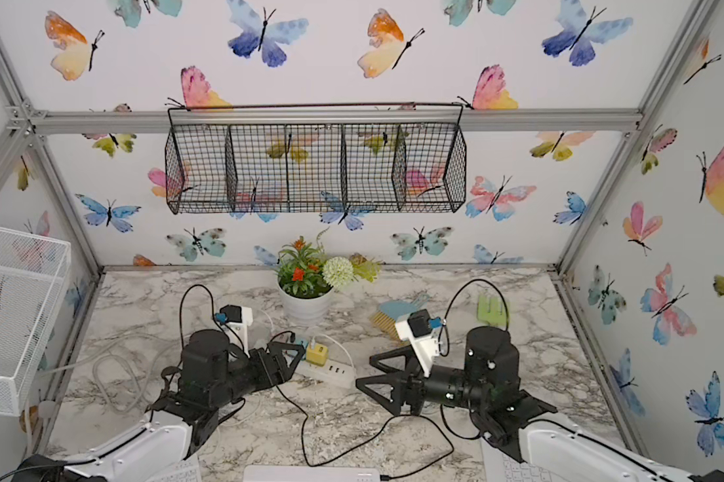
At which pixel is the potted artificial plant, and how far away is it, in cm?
(307, 280), 100.6 cm
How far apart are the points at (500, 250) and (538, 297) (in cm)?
15.5
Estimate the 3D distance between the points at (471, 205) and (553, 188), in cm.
17.7
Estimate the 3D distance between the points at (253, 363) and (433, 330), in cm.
28.0
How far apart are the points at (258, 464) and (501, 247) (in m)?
0.80
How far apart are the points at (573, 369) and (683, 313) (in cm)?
23.0
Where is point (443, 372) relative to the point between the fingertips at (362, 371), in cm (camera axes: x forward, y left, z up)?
-6.2, -11.1, 0.6
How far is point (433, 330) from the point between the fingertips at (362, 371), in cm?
13.6
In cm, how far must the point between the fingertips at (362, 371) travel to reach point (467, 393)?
16.9
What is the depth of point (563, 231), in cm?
118.2
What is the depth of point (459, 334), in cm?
110.9
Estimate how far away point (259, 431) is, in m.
0.96
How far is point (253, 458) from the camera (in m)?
0.93
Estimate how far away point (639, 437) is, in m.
1.00
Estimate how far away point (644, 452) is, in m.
0.98
